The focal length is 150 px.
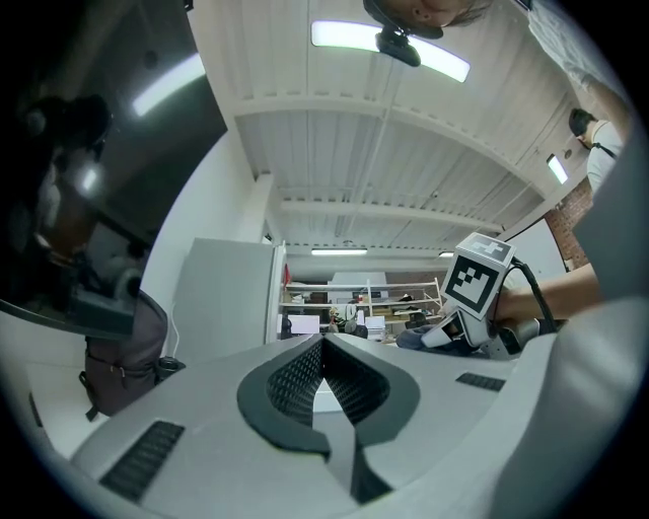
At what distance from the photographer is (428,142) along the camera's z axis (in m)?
1.416

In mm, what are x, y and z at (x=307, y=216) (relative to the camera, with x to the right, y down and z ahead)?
(-277, -793, 2850)

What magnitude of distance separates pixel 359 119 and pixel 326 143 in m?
0.473

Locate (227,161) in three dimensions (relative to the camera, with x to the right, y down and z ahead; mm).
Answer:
(-841, -858, 1099)

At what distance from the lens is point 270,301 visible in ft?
2.353

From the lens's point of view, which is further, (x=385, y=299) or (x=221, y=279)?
(x=385, y=299)

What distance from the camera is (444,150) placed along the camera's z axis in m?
1.464

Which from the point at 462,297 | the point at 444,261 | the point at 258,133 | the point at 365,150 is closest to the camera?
the point at 462,297

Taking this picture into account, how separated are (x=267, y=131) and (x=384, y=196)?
198.3cm

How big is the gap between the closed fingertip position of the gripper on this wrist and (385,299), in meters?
4.063

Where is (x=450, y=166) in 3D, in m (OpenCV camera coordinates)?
(1.910, -1.359, 1.670)

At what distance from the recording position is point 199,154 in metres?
0.328

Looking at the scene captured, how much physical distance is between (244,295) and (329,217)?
8.046 ft

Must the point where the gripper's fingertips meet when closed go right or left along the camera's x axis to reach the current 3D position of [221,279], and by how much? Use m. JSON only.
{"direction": "left", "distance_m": 0.528}

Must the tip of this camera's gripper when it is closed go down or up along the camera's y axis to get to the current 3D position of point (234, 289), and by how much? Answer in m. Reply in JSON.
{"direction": "down", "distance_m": 0.106}

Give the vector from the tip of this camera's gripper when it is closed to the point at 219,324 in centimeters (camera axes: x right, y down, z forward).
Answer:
(-50.1, 27.0, 50.9)

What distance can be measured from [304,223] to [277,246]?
7.635 feet

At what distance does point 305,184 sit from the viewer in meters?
2.157

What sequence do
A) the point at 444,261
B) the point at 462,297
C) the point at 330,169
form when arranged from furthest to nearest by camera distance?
the point at 444,261, the point at 330,169, the point at 462,297

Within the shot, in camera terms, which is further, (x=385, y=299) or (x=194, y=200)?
(x=385, y=299)

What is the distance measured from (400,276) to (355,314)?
3.311 metres

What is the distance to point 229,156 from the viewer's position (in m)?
1.113

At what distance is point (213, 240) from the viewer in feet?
2.529

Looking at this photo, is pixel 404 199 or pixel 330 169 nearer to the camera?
pixel 330 169

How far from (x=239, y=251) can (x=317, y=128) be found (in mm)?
1581

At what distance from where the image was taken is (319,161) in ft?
5.896

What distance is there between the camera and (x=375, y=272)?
427.3 cm
